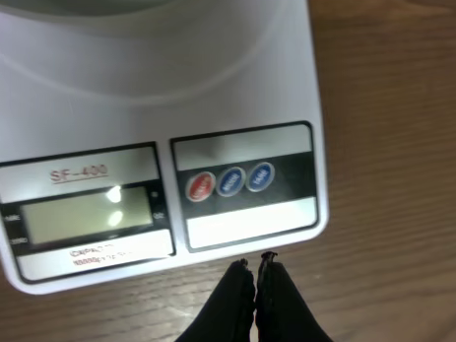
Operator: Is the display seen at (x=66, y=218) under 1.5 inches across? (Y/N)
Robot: Y
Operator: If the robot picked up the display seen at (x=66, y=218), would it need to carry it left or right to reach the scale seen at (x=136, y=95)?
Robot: right
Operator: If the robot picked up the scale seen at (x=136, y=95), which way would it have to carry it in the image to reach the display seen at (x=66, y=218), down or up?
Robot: down
